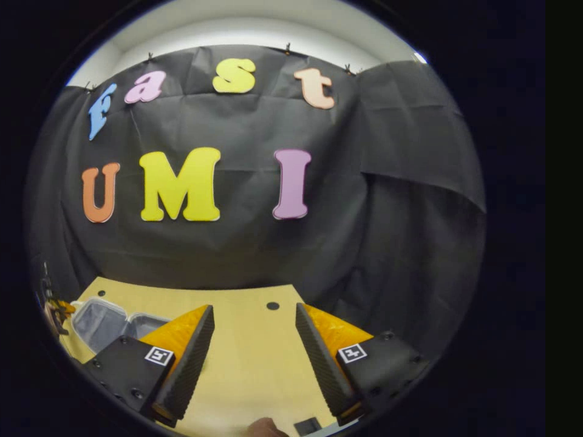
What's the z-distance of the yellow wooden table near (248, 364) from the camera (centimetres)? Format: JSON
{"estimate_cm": 40.3}
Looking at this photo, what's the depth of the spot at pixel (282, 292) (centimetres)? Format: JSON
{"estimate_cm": 81.8}
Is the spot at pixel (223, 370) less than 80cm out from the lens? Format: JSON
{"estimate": true}
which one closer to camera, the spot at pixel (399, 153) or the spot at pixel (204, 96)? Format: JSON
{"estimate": "spot at pixel (204, 96)"}
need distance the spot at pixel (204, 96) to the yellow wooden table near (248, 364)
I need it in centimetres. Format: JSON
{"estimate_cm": 105.3}
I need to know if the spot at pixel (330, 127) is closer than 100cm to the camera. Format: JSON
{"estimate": true}
